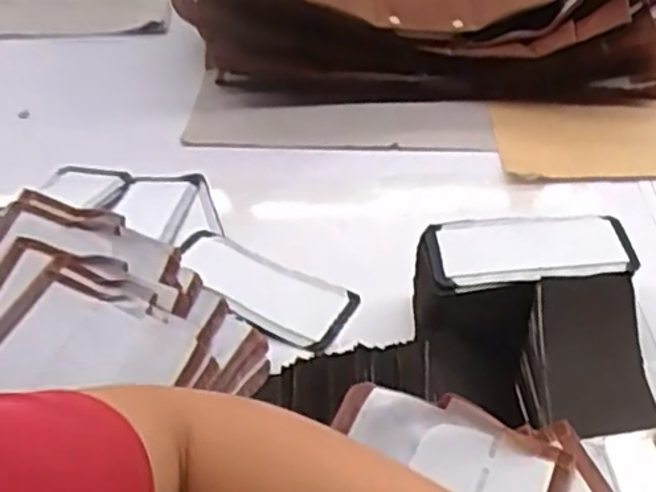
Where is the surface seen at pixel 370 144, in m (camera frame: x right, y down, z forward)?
(0.050, -0.114, 0.854)

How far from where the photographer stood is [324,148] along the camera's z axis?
863 mm

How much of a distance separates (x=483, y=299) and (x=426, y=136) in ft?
1.093

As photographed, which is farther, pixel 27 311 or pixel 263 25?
pixel 263 25

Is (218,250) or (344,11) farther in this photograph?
(344,11)

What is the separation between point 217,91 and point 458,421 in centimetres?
65.9

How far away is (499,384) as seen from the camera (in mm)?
590

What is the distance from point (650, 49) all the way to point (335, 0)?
0.374m

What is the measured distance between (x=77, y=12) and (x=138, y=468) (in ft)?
3.114

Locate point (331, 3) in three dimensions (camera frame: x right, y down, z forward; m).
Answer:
(0.007, -0.287, 0.903)

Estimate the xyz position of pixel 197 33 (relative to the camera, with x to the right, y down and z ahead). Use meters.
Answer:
(-0.157, -0.268, 1.003)

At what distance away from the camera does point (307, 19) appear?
89.8 cm

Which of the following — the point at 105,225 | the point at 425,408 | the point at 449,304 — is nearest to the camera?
the point at 425,408

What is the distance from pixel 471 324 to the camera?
577 mm

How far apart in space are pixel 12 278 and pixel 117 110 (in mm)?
356

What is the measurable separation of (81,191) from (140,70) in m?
0.189

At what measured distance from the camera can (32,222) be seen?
25.38 inches

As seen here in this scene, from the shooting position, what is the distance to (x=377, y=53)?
34.94 inches

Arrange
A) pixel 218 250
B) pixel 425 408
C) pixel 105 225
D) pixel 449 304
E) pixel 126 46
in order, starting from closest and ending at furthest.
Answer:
1. pixel 425 408
2. pixel 449 304
3. pixel 105 225
4. pixel 218 250
5. pixel 126 46

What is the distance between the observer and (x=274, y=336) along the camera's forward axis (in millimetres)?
659

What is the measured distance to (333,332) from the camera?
66.6cm

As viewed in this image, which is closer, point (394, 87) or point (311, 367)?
point (311, 367)

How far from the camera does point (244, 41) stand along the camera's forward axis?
36.83 inches
